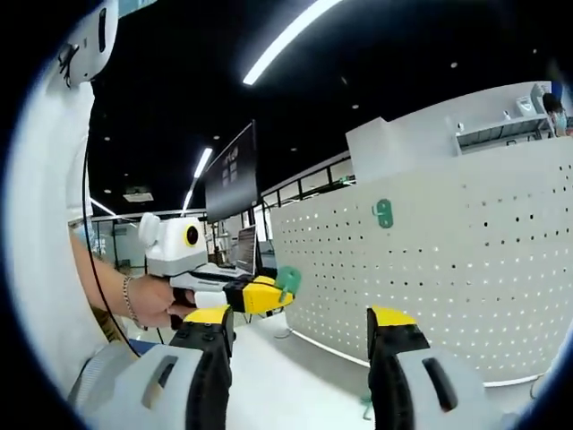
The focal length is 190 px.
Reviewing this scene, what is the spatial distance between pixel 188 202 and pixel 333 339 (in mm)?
5703

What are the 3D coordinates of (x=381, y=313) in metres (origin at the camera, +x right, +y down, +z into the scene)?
(0.049, 0.054, 0.091)

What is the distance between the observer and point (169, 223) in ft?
0.589

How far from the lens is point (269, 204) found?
5.592 meters

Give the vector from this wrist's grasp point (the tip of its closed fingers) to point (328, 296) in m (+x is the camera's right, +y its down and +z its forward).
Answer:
(0.056, 0.107, 0.254)

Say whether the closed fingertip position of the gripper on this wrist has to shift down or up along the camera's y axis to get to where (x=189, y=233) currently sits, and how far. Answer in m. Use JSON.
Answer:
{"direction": "up", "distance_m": 0.039}

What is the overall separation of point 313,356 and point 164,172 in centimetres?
439.6

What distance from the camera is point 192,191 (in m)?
4.463

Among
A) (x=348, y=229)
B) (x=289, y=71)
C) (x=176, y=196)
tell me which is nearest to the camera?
(x=348, y=229)

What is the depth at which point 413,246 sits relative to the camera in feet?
0.777

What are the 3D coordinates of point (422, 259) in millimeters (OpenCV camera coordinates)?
(179, 56, 225)

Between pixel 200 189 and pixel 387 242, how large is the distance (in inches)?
200.48

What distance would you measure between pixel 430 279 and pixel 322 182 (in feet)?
13.582

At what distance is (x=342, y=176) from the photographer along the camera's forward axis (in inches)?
149.35

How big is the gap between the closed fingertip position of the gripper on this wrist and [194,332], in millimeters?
83

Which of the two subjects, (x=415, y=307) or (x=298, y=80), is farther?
(x=298, y=80)

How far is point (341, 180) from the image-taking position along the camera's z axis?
381.4 centimetres

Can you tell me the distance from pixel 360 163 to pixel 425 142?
1.101m

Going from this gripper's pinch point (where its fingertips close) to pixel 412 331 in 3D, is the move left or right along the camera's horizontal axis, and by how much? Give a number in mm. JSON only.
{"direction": "right", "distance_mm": 42}

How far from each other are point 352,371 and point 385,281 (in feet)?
0.710

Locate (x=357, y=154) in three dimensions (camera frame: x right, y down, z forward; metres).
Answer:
(0.967, -1.050, 2.791)

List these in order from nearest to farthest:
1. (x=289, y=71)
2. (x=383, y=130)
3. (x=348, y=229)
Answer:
(x=348, y=229) → (x=289, y=71) → (x=383, y=130)

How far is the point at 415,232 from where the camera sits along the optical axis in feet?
0.763

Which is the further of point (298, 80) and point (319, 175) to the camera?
point (319, 175)

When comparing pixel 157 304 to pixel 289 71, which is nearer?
pixel 157 304

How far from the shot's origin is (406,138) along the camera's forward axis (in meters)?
2.262

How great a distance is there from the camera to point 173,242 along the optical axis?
179 mm
